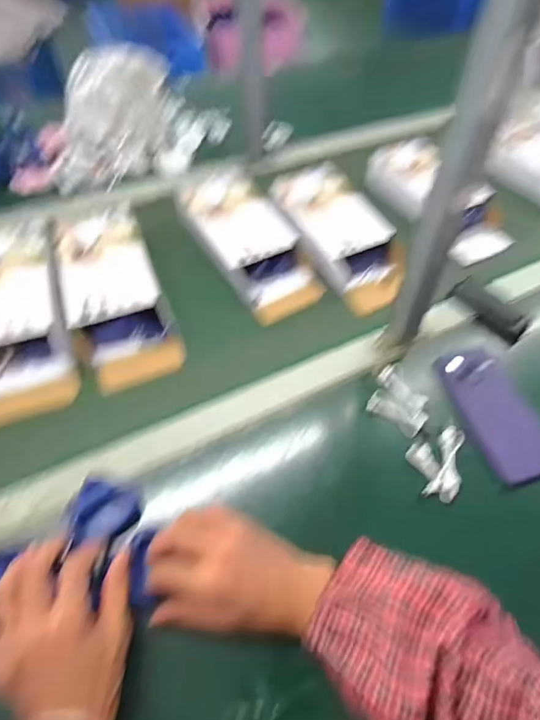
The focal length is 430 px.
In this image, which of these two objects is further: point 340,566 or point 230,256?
point 230,256

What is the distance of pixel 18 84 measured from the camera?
1.406 meters

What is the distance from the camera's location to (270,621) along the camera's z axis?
0.346 m

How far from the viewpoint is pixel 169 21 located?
2047 millimetres

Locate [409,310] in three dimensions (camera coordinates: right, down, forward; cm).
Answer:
(15.9, -5.8, 46.9)

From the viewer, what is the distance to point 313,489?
82.3 cm

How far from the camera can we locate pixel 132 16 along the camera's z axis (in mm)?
1960

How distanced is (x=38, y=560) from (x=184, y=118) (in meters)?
0.729

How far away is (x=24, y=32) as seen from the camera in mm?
1742

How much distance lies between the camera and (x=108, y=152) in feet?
2.324

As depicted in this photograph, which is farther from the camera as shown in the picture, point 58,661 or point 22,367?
point 22,367

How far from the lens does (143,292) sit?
1.720 ft

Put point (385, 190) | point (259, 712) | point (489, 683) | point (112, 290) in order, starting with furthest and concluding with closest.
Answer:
point (385, 190) > point (112, 290) > point (259, 712) > point (489, 683)

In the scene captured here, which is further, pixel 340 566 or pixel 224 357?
pixel 224 357

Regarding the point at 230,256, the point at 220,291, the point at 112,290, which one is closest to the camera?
the point at 112,290

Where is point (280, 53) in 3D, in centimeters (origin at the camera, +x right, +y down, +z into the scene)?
(6.4, -167.3, 223.0)

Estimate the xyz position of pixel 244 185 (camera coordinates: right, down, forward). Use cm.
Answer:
(-3.5, -26.1, 62.4)

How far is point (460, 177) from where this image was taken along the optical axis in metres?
0.329

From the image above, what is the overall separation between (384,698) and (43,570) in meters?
0.274

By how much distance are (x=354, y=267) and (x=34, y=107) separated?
4.754 ft

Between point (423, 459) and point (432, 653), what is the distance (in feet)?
0.577

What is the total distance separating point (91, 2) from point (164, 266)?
1.914 meters

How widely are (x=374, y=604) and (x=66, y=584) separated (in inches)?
9.13
